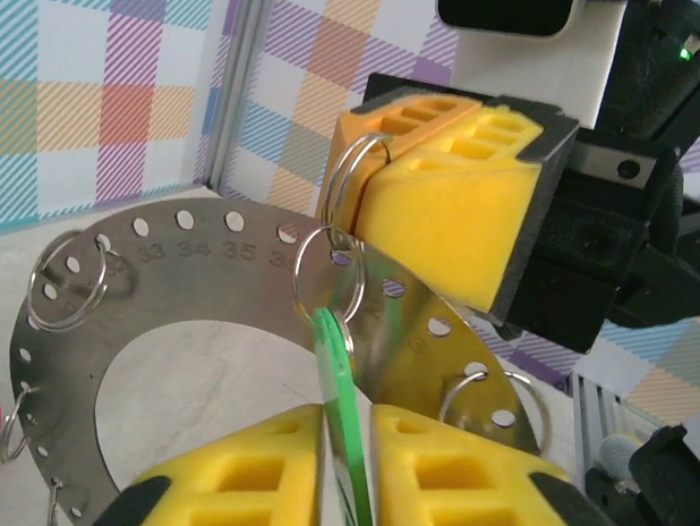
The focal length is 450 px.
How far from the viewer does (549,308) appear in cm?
14.0

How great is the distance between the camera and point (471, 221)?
0.281ft

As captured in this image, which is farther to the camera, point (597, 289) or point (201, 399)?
point (201, 399)

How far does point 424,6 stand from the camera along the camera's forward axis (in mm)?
652

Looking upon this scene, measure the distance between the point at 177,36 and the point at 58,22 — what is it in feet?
0.605

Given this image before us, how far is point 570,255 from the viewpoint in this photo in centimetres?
13.6

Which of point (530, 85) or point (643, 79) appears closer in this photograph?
point (530, 85)

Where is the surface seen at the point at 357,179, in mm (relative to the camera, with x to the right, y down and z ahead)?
(1, -16, 85)

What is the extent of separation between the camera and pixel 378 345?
9.4 cm

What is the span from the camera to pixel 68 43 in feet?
1.702

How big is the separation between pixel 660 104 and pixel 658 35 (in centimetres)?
2.7

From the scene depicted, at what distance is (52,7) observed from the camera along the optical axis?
1.594 ft

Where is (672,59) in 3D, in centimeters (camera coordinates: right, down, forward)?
(12.9, -8.1, 17.7)

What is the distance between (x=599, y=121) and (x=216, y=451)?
0.198m

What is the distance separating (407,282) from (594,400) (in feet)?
2.334

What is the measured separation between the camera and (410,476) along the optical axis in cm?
6.4

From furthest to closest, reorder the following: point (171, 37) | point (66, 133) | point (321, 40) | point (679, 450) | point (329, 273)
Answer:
1. point (321, 40)
2. point (171, 37)
3. point (66, 133)
4. point (679, 450)
5. point (329, 273)

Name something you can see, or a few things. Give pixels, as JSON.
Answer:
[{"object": "keyring", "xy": [102, 287]}]
